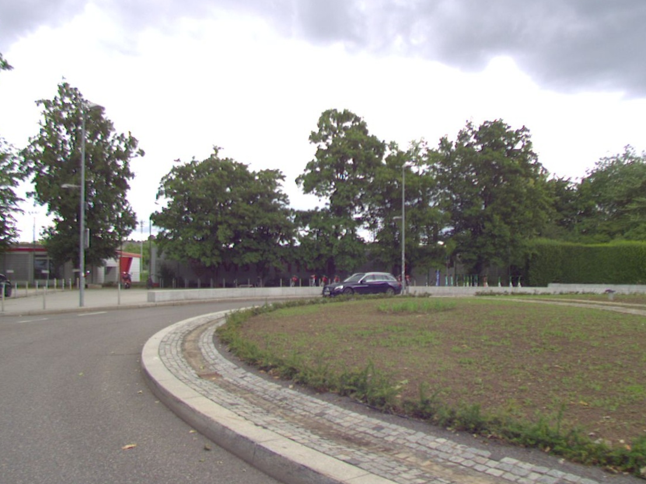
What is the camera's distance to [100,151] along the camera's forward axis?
47.9m

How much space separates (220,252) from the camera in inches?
1892

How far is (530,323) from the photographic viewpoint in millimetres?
10722

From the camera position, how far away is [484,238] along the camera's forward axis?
48355 millimetres

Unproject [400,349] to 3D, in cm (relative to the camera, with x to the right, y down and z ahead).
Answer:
(117, 158, 878)

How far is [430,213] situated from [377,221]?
5279 millimetres

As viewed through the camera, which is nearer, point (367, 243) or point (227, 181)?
point (227, 181)

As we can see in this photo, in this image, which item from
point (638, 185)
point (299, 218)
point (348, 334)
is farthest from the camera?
point (638, 185)

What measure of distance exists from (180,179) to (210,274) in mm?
8862

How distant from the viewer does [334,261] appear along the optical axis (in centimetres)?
4902

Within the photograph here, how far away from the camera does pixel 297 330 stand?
12564 millimetres

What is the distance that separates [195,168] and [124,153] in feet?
19.8

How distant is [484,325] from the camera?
34.0 ft

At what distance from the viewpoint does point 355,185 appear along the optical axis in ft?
162

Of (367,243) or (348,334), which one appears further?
(367,243)

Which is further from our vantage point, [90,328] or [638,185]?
[638,185]

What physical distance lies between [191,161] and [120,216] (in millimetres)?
7466

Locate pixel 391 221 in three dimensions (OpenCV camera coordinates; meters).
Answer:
(5.66, -1.66, 48.57)

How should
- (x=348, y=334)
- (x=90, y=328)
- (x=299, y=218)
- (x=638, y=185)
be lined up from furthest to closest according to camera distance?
(x=638, y=185) > (x=299, y=218) > (x=90, y=328) > (x=348, y=334)

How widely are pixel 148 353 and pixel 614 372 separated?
711 centimetres

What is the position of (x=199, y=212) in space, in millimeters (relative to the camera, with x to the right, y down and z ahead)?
(-10604, -2455, 49856)

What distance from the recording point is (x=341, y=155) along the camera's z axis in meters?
50.4

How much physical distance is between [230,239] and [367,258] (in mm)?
13829
